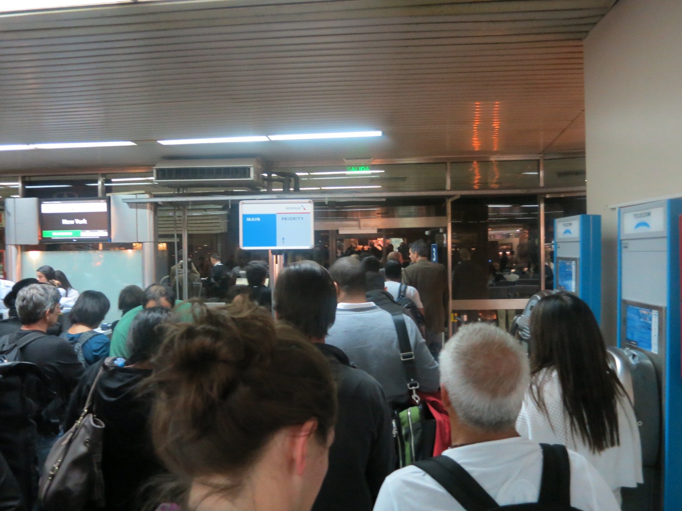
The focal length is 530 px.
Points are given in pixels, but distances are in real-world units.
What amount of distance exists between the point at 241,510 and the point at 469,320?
718cm

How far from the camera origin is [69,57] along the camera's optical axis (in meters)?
3.56

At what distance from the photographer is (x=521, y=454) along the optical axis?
4.35ft

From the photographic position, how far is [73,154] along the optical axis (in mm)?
6855

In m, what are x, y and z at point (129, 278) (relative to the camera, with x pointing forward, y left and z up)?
(7.92, 3.18, -0.35)

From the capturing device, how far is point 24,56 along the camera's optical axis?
3.54 meters

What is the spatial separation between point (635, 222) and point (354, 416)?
1905 mm

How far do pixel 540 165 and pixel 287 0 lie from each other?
5.59 metres

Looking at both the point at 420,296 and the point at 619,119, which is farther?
the point at 420,296

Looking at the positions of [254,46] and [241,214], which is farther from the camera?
[241,214]

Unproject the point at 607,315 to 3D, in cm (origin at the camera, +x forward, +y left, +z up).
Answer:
(346, -175, -40)

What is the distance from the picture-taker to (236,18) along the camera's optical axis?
304cm

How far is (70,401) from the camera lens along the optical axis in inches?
96.7

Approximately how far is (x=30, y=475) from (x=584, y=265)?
3.18m

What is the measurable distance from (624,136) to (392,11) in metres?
1.54

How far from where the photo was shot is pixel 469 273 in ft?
24.9

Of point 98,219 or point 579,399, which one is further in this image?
point 98,219

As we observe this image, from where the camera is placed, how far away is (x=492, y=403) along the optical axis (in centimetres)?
140

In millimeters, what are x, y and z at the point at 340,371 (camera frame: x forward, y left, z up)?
(1767, 2, -391)

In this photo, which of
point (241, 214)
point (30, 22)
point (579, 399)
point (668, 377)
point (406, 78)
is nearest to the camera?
point (579, 399)

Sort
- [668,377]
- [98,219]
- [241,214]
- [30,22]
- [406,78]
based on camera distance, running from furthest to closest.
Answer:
[98,219]
[241,214]
[406,78]
[30,22]
[668,377]

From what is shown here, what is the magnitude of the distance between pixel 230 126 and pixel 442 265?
311cm

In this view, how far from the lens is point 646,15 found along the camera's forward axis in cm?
271
